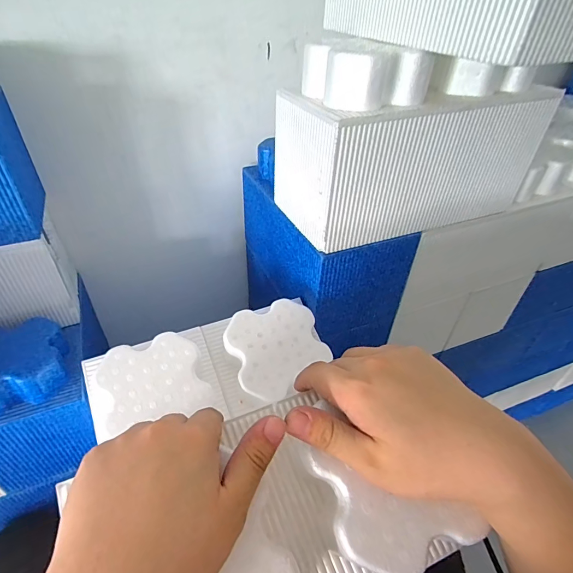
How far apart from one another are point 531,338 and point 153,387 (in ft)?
3.090

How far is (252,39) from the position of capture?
1.894 feet

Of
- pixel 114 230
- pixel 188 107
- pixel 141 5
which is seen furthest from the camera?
pixel 114 230

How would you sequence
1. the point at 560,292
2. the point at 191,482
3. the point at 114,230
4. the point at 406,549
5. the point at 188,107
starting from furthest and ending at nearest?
the point at 560,292, the point at 114,230, the point at 188,107, the point at 406,549, the point at 191,482

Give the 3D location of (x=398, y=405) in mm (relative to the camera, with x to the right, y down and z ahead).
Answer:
(68, 73, 226)

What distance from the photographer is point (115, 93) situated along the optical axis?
0.539 m

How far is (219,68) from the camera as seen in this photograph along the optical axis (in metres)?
0.582

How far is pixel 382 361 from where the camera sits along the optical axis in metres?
0.252

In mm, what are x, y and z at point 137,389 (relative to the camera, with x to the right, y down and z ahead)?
(-161, 112, 381)

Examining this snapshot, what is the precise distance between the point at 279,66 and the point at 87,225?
1.368 ft

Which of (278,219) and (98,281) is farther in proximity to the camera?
(98,281)

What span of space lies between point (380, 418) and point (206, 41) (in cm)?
57.7

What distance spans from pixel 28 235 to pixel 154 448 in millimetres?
397

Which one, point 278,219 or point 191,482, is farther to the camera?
point 278,219

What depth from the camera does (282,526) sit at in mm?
259

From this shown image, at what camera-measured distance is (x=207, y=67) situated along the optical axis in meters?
0.574

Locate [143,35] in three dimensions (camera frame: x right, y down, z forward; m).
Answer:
(-0.199, -0.345, 0.515)

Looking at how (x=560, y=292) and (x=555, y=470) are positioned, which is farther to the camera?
(x=560, y=292)

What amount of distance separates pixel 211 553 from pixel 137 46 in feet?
1.981

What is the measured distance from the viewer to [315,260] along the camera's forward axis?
47.2 centimetres

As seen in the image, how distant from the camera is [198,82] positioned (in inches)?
22.88

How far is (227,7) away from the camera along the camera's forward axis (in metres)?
0.542

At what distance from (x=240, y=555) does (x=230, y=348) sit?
248mm
